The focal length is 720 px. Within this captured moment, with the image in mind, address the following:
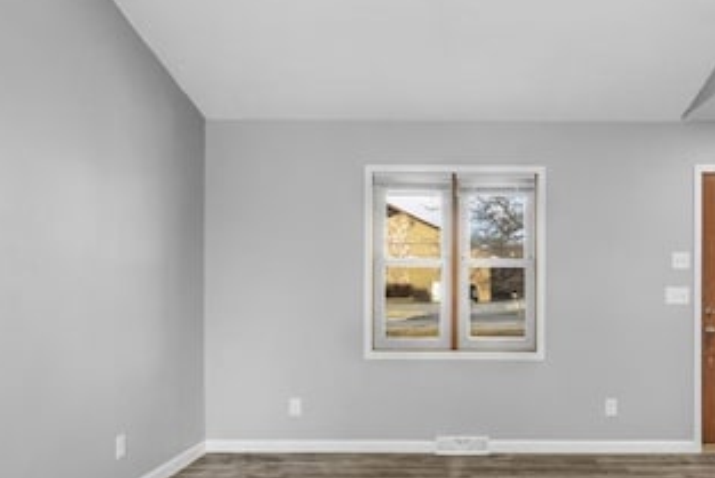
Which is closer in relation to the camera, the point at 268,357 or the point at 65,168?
the point at 65,168

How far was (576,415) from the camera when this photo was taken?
16.9 ft

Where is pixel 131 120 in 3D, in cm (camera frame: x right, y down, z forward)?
(-129, -68, 452)

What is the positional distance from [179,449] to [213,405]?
0.55 meters

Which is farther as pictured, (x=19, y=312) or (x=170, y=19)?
(x=170, y=19)

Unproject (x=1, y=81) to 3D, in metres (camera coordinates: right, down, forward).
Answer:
(-1.45, -0.64, 3.28)

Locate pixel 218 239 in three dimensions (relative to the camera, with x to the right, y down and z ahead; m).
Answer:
(-1.02, 0.02, 5.66)

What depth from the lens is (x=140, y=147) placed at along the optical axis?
15.2ft

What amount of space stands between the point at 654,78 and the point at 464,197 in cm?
163

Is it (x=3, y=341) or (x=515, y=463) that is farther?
(x=515, y=463)

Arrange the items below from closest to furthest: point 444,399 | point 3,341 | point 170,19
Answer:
1. point 3,341
2. point 170,19
3. point 444,399

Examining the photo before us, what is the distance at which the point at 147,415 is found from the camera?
460 cm

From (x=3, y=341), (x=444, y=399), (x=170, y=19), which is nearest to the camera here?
(x=3, y=341)

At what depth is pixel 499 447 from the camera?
5.21 metres

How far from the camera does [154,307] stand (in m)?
4.76

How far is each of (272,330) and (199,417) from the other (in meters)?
0.83

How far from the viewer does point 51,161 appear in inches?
144

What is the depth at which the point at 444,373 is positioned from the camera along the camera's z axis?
5.36 metres

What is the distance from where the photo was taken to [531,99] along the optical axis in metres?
5.05

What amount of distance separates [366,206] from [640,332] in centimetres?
229

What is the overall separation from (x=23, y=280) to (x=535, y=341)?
3.47 meters

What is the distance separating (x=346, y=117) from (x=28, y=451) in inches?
126

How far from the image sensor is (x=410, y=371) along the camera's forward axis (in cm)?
540
